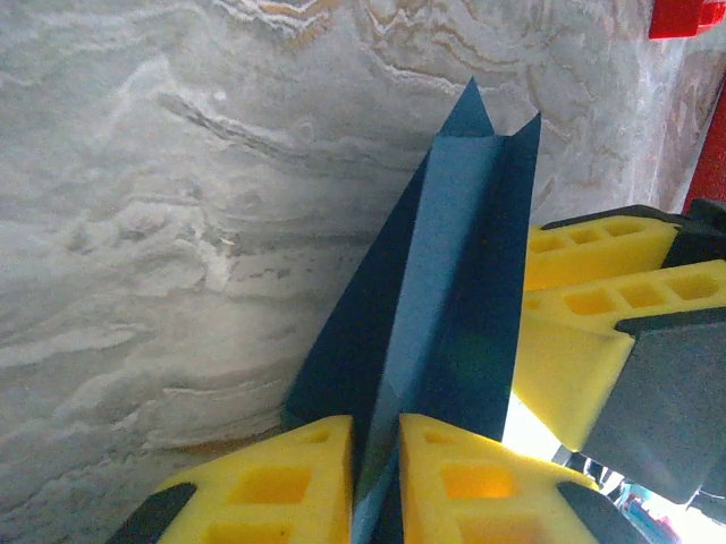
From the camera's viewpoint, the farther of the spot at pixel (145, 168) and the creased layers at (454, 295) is the creased layers at (454, 295).
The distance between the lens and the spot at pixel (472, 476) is 2.8 inches.
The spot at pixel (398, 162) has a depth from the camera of 3.9 inches.
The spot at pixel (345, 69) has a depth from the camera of 3.2 inches.
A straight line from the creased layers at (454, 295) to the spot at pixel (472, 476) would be 1.9 inches long.
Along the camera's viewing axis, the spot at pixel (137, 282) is 2.5 inches out.
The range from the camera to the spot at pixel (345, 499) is 2.9 inches.
